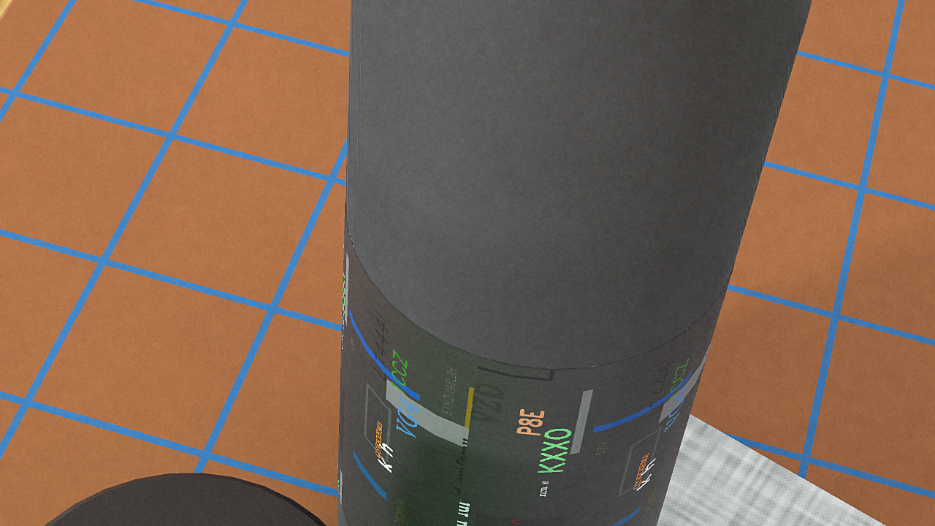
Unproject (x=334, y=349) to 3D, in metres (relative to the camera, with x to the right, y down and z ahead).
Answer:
(-0.041, 0.027, 0.571)

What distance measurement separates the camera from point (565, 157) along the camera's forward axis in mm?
330

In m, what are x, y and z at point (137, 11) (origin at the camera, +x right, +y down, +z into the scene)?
(-0.118, -0.090, 0.656)

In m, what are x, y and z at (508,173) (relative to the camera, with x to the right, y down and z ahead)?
(0.008, -0.016, 0.336)

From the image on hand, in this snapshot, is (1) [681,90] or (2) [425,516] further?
(2) [425,516]

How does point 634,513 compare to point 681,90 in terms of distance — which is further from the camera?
point 634,513

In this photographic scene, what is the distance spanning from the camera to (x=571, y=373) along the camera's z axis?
383 mm

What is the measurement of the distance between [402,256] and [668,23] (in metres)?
0.08

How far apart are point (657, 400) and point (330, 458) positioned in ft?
0.54

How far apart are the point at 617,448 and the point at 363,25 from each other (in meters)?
0.12

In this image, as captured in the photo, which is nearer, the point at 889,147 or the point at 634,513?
the point at 634,513

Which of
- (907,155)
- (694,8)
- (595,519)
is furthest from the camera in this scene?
(907,155)

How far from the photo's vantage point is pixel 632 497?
1.444 feet

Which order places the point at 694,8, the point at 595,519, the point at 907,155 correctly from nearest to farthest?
the point at 694,8, the point at 595,519, the point at 907,155

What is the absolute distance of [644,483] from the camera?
0.44 metres

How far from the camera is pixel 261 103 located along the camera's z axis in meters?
0.63

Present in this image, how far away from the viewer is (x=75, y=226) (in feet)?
1.95

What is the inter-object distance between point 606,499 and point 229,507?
10.0 cm

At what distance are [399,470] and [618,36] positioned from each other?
0.15m

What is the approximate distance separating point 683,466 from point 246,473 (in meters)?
0.13

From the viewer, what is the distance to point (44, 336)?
22.29 inches

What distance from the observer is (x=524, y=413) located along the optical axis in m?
0.40

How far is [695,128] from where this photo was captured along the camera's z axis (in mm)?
330
